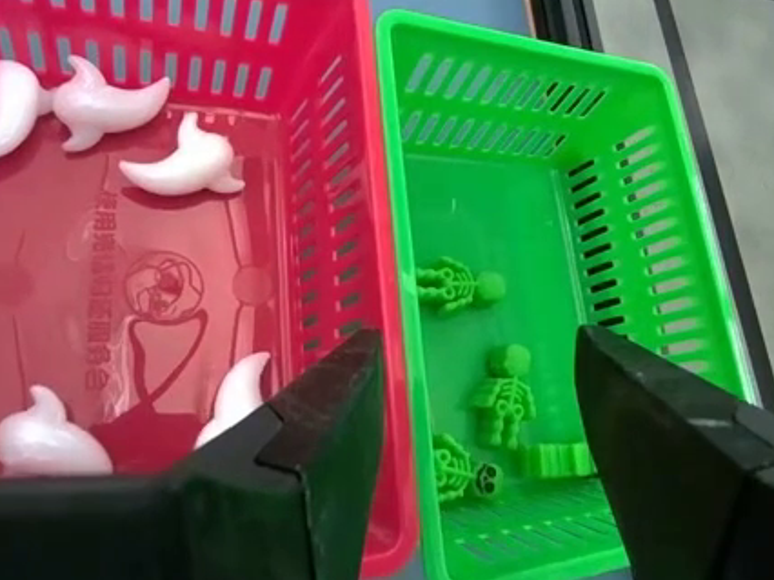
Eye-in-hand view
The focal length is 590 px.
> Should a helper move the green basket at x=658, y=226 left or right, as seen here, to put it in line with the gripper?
left
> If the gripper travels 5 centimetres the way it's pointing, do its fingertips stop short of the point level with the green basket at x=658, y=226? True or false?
true
